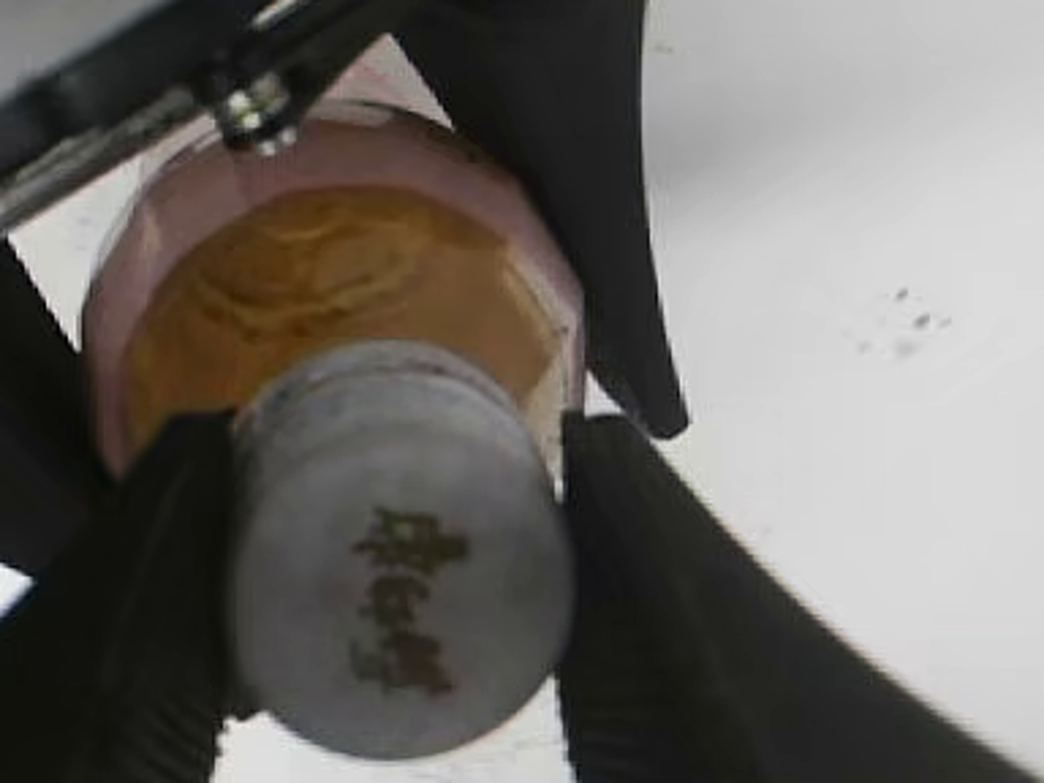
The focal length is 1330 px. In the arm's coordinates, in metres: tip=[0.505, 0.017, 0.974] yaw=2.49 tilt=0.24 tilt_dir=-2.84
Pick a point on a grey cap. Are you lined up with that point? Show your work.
Grey cap: at (403, 585)
Where the gripper would land: (401, 522)
Error right in the image ≈ -0.002 m
Error up in the image ≈ 0.003 m
Image right, in the arm's axes = (cos(yaw), sin(yaw)) = (cos(2.49), sin(2.49)) = (-0.795, 0.606)
Image up, in the arm's axes = (-sin(yaw), cos(yaw)) = (-0.606, -0.795)
Move = error right · image right + error up · image up = -0.002 · (-0.795, 0.606) + 0.003 · (-0.606, -0.795) = (0.000, -0.004) m
Target = tip + move = (0.505, 0.017) + (0.000, -0.004) = (0.505, 0.013) m
Distance to move = √(0.000² + (-0.004)²) = 0.004 m
Lined up (within 0.02 m)? 0.004 < 0.02, so yes
